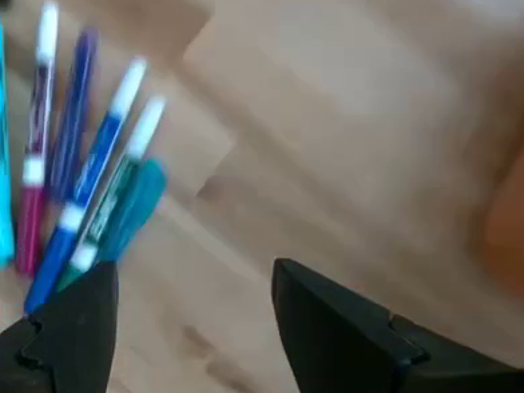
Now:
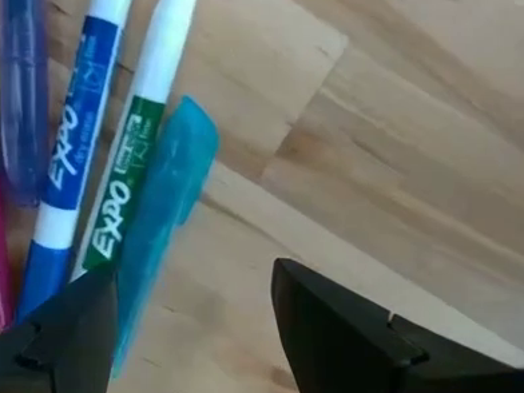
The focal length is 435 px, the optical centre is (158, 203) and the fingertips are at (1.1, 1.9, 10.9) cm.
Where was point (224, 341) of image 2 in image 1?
[160, 307]
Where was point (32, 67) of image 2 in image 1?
[75, 133]
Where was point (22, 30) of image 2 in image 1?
[74, 114]
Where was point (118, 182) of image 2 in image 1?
[109, 198]
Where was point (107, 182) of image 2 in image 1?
[103, 197]
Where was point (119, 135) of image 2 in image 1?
[114, 173]
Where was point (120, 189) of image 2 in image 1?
[110, 202]
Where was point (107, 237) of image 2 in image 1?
[99, 227]
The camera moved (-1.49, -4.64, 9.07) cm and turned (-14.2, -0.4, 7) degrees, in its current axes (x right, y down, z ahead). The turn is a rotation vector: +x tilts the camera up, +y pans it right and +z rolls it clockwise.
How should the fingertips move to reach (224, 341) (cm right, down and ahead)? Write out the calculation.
Same point in image 1: (160, 307)
Lens distortion: small
Corrected for the turn = (160, 307) rotated by (14.2, 0.4, -7) degrees = (169, 196)
Shift in y = 196 - 341 = -145 px
Pixels from centre = 196 - 203 = -7 px
Depth = (focal length * move down - pixels from centre * move ahead) / shift = (435 * (-4.64) - (-7) * 9.07) / (-145) = (-2018.4 - (-63.49)) / (-145) = -1954.91 / (-145) = 13.5 cm
Right of the camera = (x - centre x) * depth / focal length = (224 - 158) * 13.5 / 435 = 2.0 cm
Down from the camera = (y - centre y) * depth / focal length = (341 - 203) * 13.5 / 435 = 4.3 cm
Offset = (right, down, depth) - fingertips = (2.0, 4.3, 13.5) - (1.1, 1.9, 10.9) = (0.9, 2.4, 2.6) cm
Between the fingers? no
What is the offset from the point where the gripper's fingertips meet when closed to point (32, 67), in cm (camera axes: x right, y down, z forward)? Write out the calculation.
Same point in image 1: (75, 133)
Lens distortion: small
Corrected for the turn = (75, 133) rotated by (14.2, 0.4, -7) degrees = (57, 27)
Shift in y = 27 - 67 = -40 px
Pixels from centre = 27 - 203 = -176 px
Depth = (focal length * move down - pixels from centre * move ahead) / shift = (435 * (-4.64) - (-176) * 9.07) / (-40) = (-2018.4 - (-1596.32)) / (-40) = -422.08 / (-40) = 10.6 cm
Right of the camera = (x - centre x) * depth / focal length = (32 - 158) * 10.6 / 435 = -3.1 cm
Down from the camera = (y - centre y) * depth / focal length = (67 - 203) * 10.6 / 435 = -3.3 cm
Offset = (right, down, depth) - fingertips = (-3.1, -3.3, 10.6) - (1.1, 1.9, 10.9) = (-4.2, -5.2, -0.3) cm
Between the fingers? no
